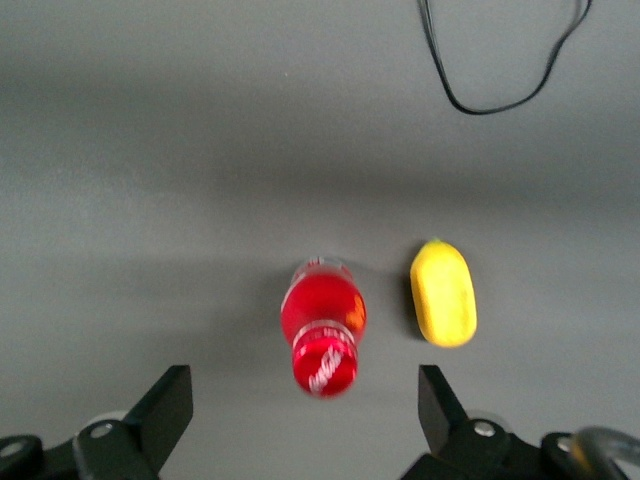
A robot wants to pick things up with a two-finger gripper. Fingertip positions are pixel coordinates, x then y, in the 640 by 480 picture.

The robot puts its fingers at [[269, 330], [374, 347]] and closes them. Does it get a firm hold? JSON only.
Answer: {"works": true}

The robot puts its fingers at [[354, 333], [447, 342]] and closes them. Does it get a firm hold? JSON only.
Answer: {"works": false, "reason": "finger_hits_object"}

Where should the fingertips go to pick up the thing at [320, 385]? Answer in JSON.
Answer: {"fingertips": [[270, 349], [372, 337]]}

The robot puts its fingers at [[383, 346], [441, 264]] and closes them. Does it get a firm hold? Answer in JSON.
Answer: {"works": false, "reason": "finger_hits_object"}

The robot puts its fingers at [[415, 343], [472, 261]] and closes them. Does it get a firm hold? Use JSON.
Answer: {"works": true}

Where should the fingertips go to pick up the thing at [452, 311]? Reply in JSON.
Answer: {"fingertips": [[385, 290], [484, 281]]}

